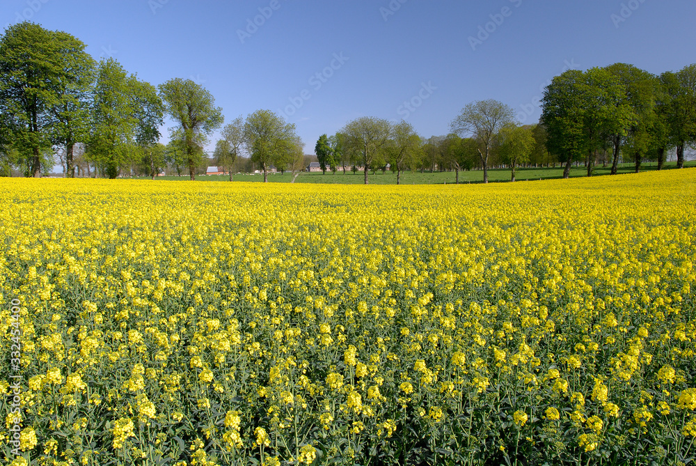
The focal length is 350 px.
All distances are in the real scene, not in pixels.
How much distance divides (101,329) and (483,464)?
17.5ft

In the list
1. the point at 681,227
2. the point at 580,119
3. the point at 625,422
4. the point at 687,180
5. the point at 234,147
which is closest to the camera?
the point at 625,422

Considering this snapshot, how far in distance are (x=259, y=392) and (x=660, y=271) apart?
817 centimetres

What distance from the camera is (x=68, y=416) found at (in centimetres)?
321

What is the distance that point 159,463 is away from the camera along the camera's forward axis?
2.87m

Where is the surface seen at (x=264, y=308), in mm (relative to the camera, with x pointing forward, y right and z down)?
(5590, -1334, 1207)

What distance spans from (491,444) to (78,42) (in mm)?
61343

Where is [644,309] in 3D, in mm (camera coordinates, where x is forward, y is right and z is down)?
(5434, 4590, 1184)

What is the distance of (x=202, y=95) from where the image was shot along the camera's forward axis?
2229 inches

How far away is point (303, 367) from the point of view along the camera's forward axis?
403 centimetres

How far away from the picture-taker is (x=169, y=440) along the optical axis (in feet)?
11.2

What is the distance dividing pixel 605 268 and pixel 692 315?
1.88 meters

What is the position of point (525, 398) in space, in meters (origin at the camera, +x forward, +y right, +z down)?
(3.69, 1.86, 1.74)

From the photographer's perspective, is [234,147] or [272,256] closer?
[272,256]

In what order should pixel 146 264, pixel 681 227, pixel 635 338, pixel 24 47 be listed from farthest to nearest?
pixel 24 47, pixel 681 227, pixel 146 264, pixel 635 338

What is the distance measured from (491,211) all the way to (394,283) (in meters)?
12.1

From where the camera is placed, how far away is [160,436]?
10.0 ft

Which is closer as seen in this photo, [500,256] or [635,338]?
[635,338]

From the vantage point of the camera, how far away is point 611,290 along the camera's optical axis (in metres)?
6.28

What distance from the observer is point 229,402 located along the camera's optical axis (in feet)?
12.1

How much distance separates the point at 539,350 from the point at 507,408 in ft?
5.44

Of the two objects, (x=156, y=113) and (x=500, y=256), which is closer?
(x=500, y=256)

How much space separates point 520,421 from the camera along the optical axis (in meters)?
3.01
